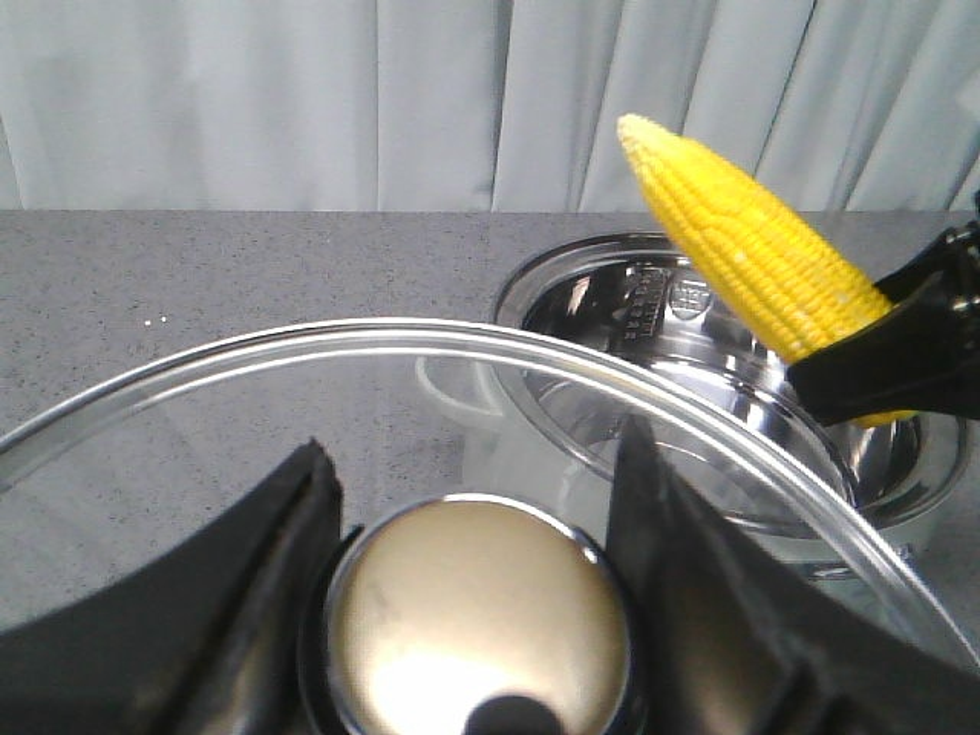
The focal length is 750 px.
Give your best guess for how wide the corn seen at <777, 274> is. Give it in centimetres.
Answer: 5 centimetres.
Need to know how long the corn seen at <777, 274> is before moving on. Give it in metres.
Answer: 0.14 metres.
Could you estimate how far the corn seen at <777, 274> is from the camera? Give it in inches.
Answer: 13 inches.
